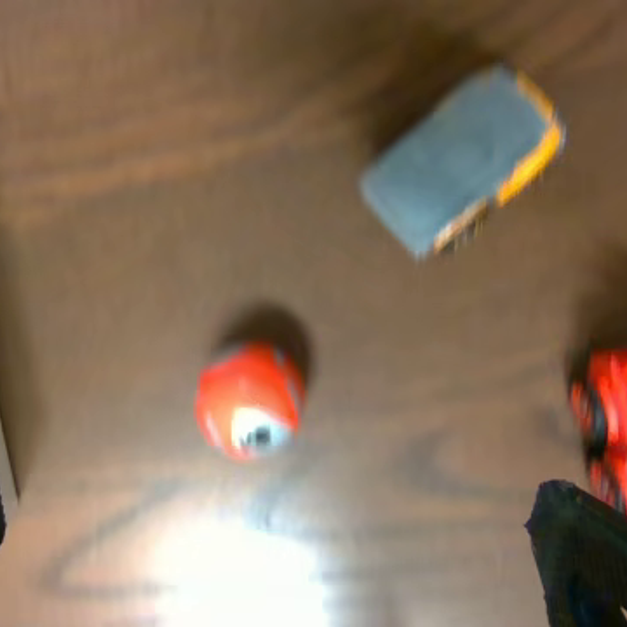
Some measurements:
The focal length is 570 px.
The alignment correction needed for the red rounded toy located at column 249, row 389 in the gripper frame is 1 cm left and 8 cm down.
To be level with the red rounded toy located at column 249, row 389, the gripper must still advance 17 cm.
